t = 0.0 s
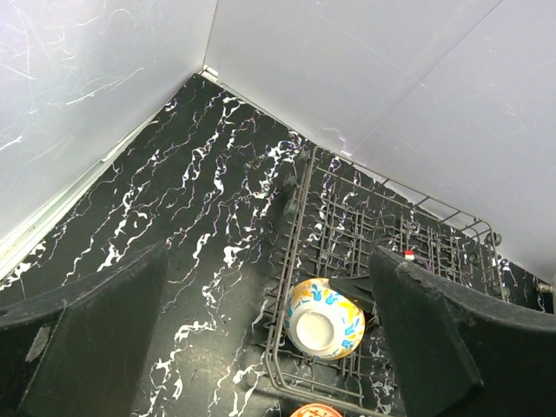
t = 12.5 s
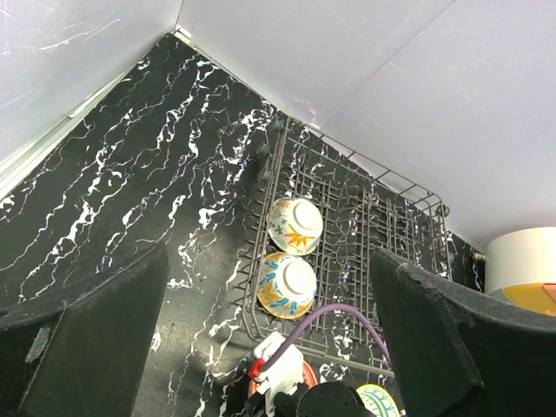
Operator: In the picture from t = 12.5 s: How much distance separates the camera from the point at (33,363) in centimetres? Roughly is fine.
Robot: About 7cm
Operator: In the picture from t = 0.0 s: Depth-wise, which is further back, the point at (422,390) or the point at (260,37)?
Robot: The point at (260,37)
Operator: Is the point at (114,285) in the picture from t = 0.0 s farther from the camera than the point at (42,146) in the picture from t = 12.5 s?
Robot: No
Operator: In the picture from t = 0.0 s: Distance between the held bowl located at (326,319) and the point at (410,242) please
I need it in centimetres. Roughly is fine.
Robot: About 38cm
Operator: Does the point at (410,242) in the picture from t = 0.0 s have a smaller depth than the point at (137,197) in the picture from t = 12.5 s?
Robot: No
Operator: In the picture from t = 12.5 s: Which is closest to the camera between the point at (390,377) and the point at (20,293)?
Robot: The point at (20,293)
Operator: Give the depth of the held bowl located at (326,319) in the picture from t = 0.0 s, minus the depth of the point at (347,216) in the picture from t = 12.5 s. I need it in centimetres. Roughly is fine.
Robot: -31cm
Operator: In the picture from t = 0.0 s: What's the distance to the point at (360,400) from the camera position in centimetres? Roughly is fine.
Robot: About 56cm
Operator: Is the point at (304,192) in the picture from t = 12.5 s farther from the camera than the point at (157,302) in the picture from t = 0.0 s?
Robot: Yes
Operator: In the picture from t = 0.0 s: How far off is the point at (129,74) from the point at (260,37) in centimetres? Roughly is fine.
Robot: About 28cm
